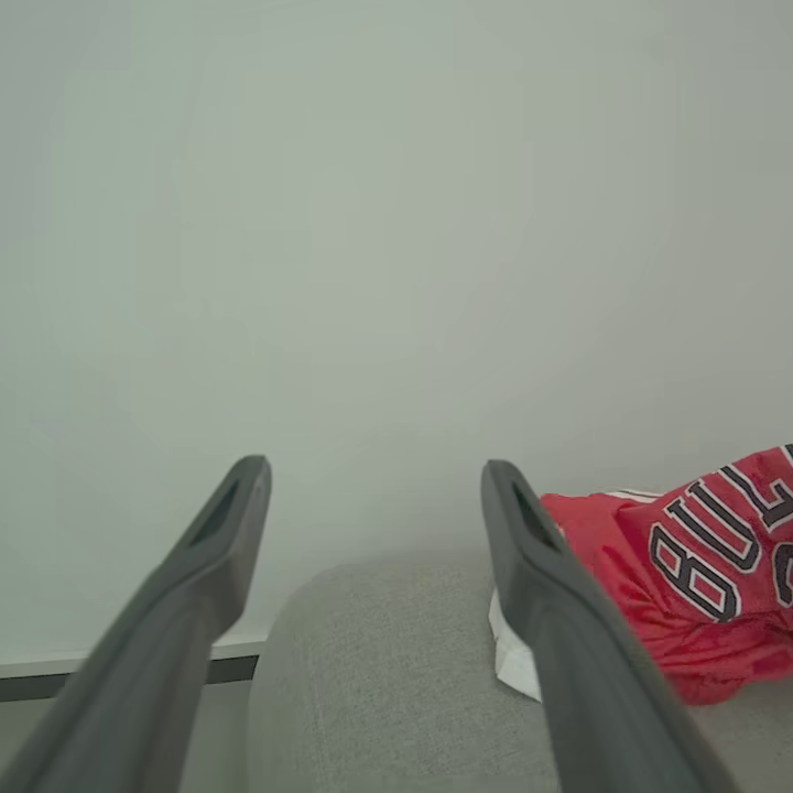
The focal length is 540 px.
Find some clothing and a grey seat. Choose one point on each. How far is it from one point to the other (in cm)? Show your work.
Clothing: pixel (757, 573), depth ≈ 28.8 cm
Grey seat: pixel (392, 683), depth ≈ 33.9 cm
Gap in the image plane ≈ 21.3 cm
Depth gap = 33.9 - 28.8 = 5.1 cm
Straight-line distance = √(gap in the image plane² + depth gap²) = √(21.3² + 5.1²) = 21.9 cm
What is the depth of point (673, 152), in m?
0.640
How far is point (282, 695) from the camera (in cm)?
37.7
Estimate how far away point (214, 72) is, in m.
0.523
